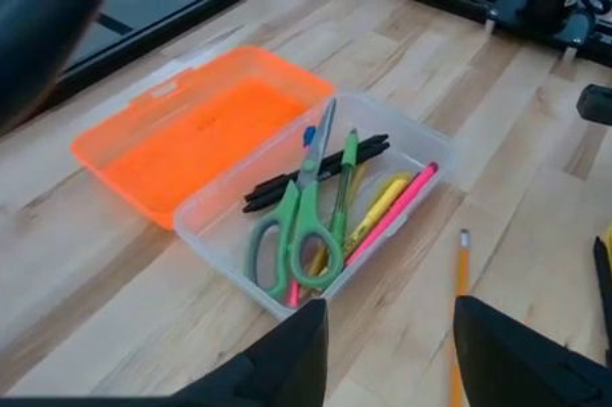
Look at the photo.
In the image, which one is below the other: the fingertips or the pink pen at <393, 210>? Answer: the fingertips
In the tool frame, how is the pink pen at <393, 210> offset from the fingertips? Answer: 1.8 cm to the right, 3.9 cm down and 24.3 cm forward
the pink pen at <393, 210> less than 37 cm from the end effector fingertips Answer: yes
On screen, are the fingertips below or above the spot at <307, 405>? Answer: above
